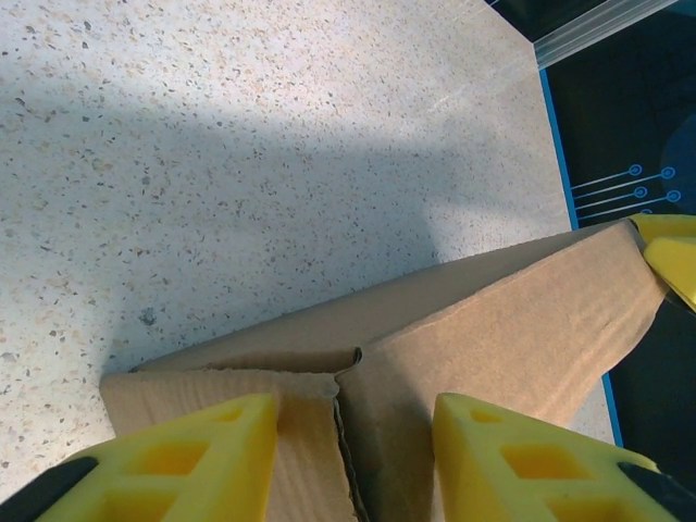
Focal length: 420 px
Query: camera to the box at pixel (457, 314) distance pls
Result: 12.3 cm
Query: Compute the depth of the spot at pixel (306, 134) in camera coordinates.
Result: 30.9 cm
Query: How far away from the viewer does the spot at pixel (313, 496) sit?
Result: 9.4 cm
